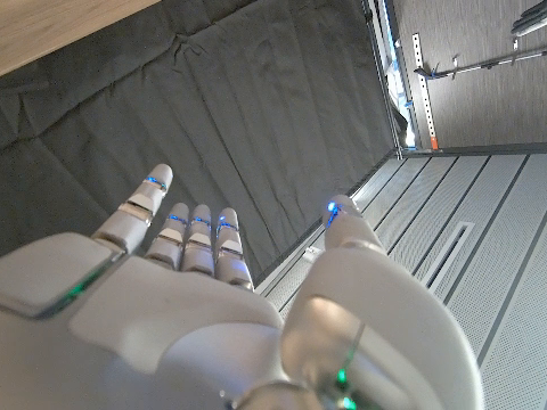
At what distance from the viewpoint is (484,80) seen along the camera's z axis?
6.129ft

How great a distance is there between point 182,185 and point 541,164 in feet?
7.243

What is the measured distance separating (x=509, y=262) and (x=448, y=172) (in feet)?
2.879

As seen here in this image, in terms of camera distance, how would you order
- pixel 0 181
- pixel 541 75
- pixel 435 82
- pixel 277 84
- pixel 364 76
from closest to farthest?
1. pixel 0 181
2. pixel 277 84
3. pixel 364 76
4. pixel 541 75
5. pixel 435 82

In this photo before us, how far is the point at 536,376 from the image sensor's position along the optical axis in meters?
1.081

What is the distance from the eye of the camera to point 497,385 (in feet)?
3.602

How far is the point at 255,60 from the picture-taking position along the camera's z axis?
2.620 ft

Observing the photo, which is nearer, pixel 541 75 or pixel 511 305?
pixel 511 305

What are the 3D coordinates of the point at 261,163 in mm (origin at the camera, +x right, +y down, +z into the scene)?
(-47, -135, 894)

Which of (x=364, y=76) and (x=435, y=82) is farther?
(x=435, y=82)

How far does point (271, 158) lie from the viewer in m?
0.918

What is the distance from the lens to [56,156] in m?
0.526

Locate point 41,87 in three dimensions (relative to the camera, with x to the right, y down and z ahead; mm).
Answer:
(-485, -228, 485)

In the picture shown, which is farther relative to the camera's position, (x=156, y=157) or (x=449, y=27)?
(x=449, y=27)

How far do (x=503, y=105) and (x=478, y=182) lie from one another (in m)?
0.491

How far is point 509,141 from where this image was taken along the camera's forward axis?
6.469 feet

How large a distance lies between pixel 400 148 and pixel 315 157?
577mm

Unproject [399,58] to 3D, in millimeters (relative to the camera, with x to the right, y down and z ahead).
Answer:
(982, -1072, 2148)

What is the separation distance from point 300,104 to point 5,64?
2.580ft

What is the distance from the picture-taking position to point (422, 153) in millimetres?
2438

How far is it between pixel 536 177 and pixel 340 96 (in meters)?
1.511

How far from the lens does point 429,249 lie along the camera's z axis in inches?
66.39

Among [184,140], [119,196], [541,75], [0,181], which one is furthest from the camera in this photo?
[541,75]
